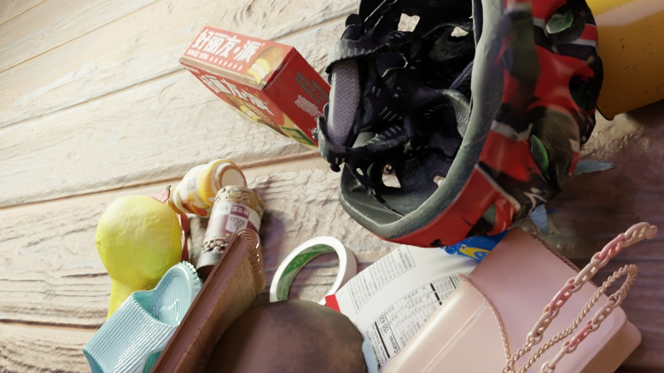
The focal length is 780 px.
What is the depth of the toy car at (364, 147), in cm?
77.8
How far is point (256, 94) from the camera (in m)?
0.881
